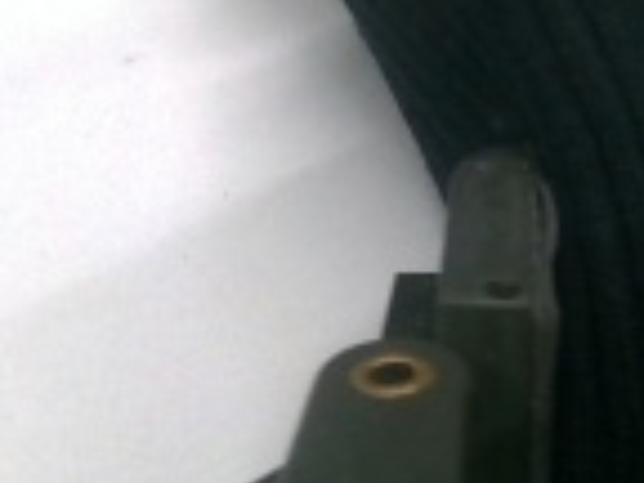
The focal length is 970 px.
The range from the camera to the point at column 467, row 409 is 66 mm.
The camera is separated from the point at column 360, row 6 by 100 mm.
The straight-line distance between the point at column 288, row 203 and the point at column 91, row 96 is 28 mm.
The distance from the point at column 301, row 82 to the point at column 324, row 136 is 9 mm.
